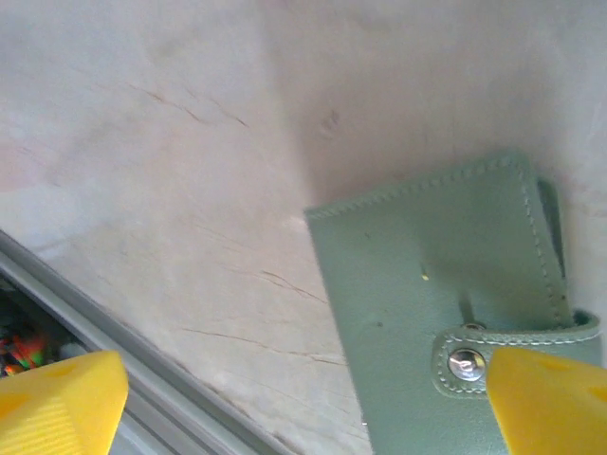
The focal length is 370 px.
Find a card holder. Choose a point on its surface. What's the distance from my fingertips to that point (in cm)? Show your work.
Where the fingertips would meet: at (304, 369), depth ≈ 9.3 cm
Card holder: at (428, 293), depth ≈ 11.4 cm
Forward = object depth - fingertip depth = 11.4 - 9.3 = 2.1 cm
Right of the fingertips ≈ 3.8 cm
Down from the fingertips ≈ -1.5 cm
Distance = sqrt(forward^2 + right^2 + down^2) = sqrt(2.1^2 + 3.8^2 + (-1.5)^2) = 4.6 cm
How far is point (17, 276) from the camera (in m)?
0.311
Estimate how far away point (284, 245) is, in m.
0.162
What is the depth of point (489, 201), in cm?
10.6
